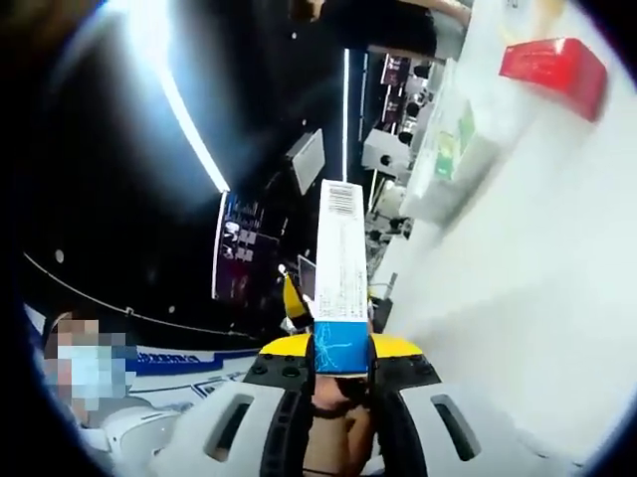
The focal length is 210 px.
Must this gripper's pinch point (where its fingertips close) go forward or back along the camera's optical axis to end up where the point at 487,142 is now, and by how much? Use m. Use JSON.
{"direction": "forward", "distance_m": 0.026}

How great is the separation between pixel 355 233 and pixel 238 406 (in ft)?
0.402

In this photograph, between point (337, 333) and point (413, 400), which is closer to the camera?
point (413, 400)

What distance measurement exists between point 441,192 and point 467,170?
0.183ft

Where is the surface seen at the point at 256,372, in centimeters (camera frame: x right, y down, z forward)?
(-3.2, 5.2, 6.7)

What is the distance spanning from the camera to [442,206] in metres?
0.274

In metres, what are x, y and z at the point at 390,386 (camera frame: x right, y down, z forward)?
(0.019, 0.052, 0.061)

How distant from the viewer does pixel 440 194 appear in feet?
0.830

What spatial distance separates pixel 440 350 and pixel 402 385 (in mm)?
130

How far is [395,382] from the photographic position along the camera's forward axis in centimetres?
6.3

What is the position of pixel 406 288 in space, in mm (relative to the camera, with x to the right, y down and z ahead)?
(149, 103, 425)

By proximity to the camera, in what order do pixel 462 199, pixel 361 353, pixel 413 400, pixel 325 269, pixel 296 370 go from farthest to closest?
pixel 462 199 > pixel 325 269 > pixel 361 353 > pixel 296 370 > pixel 413 400

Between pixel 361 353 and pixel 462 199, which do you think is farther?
pixel 462 199

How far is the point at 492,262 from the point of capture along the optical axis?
0.133m

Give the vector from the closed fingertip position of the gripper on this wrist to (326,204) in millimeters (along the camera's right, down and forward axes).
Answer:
(-19, -83, 27)

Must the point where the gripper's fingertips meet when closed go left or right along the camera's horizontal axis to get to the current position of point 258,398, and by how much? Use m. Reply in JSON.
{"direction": "left", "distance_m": 0.037}

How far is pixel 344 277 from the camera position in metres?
0.126

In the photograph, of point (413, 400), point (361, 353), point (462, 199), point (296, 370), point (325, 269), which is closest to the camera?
point (413, 400)

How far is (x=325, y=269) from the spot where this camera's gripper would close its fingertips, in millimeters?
42

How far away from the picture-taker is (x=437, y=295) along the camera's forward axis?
231mm

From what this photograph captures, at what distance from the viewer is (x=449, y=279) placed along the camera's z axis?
21.3cm

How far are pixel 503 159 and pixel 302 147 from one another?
338.6cm

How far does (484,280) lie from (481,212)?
8.4cm

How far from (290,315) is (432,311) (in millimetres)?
165

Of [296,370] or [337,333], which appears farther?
[337,333]

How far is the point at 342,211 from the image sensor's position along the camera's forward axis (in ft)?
0.504

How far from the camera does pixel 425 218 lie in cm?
32.3
